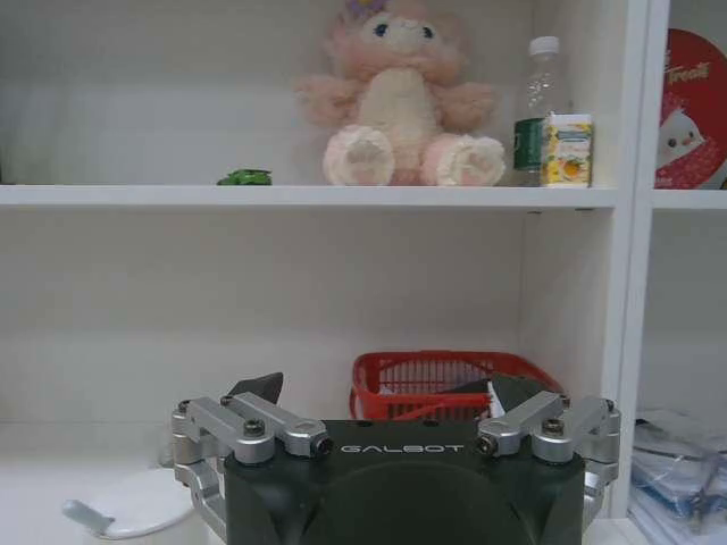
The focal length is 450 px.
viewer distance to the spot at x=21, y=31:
63 cm.
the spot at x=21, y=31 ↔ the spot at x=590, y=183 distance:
79 cm.
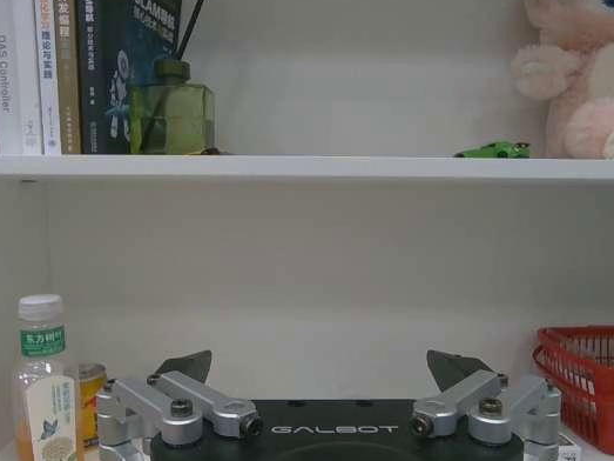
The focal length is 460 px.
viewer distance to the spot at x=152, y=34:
58 cm.
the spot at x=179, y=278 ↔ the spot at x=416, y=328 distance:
36 cm.
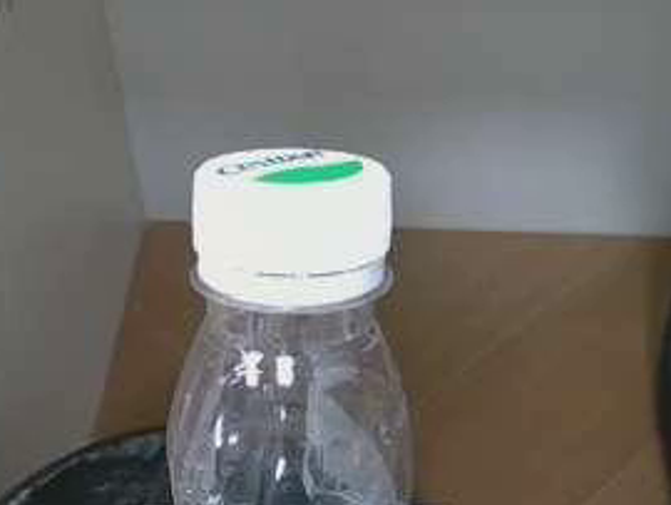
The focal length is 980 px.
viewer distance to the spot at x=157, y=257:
92 cm.
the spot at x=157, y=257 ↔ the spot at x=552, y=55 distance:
40 cm.
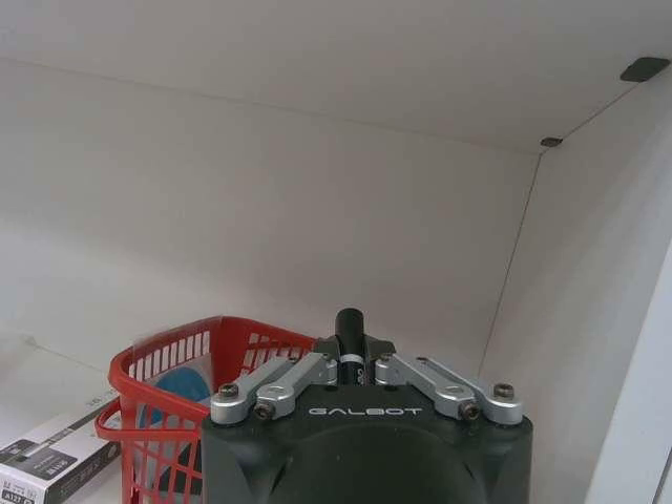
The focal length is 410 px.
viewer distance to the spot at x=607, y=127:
21 cm.
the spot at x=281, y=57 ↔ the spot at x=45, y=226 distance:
39 cm.
